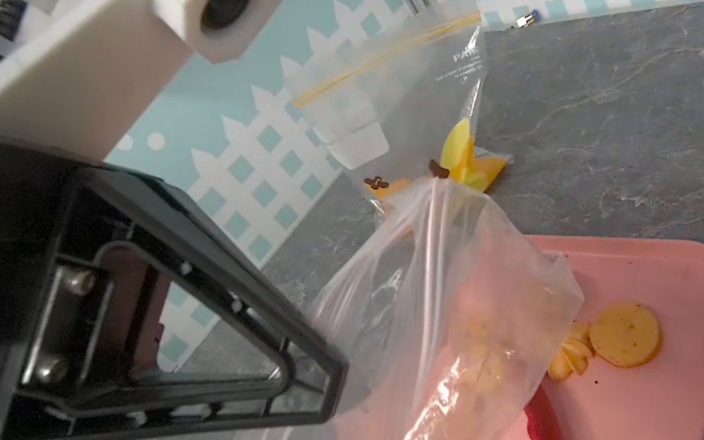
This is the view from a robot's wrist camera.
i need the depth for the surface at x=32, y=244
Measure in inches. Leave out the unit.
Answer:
4.9
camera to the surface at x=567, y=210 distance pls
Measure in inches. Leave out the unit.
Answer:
16.6
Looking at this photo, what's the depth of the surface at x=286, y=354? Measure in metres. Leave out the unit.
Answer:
0.131
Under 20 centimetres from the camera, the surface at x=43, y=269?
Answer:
yes
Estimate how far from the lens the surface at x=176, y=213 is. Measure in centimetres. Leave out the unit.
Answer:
14.2
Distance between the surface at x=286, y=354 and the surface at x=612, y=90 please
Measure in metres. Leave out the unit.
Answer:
0.467
